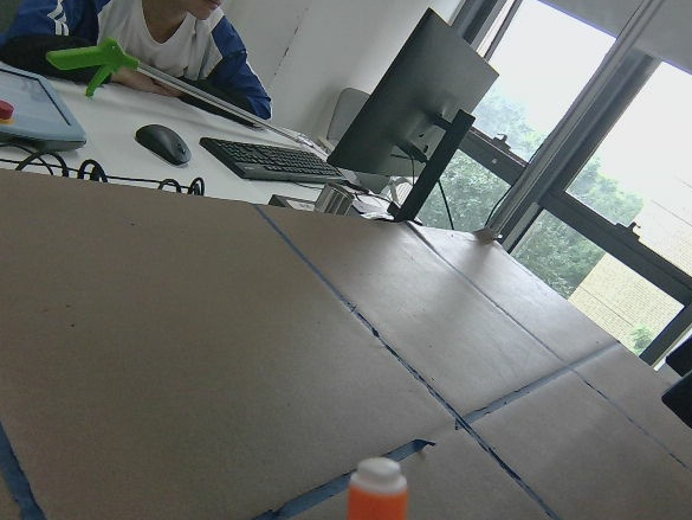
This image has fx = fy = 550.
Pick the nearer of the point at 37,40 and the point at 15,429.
point at 15,429

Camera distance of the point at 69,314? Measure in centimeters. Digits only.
39.8

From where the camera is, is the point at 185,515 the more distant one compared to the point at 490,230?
nope

